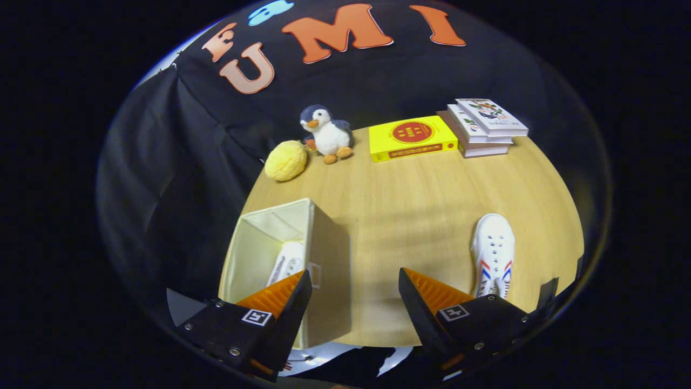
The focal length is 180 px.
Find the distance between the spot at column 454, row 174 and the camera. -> 39.7 centimeters
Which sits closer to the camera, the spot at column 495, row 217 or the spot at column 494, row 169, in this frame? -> the spot at column 495, row 217
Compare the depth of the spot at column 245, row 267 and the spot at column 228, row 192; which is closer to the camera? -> the spot at column 245, row 267
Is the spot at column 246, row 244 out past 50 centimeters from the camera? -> nope
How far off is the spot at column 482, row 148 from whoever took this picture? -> 36.8 centimeters
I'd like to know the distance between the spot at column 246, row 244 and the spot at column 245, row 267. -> 5.6 centimeters
